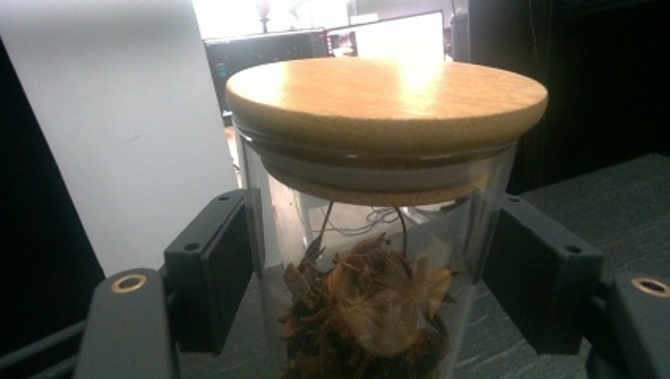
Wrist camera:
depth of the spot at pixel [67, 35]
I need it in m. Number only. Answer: 1.45
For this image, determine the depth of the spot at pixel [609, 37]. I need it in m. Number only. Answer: 1.03
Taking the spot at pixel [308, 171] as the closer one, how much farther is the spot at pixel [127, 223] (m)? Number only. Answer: 1.61
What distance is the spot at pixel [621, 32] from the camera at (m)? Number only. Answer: 1.00
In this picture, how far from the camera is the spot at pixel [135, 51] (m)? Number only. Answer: 1.58
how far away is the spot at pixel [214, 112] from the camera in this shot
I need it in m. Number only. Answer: 1.79
